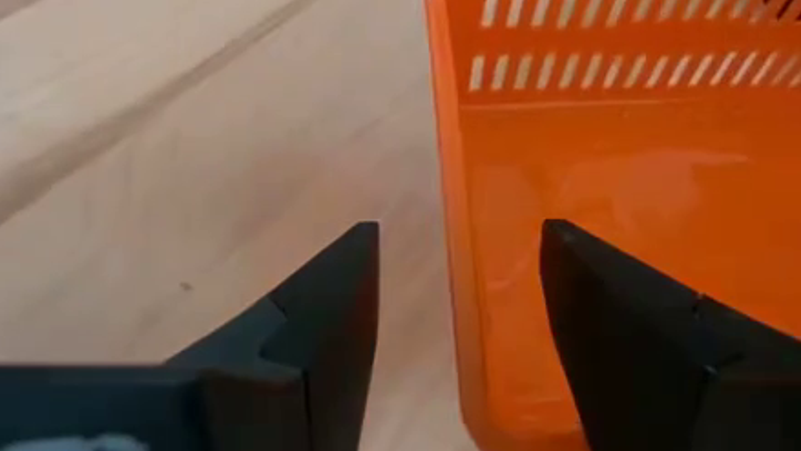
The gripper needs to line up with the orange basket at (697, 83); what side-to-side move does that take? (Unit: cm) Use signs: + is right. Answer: +8.7
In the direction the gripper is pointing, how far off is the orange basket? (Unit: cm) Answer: 9.3
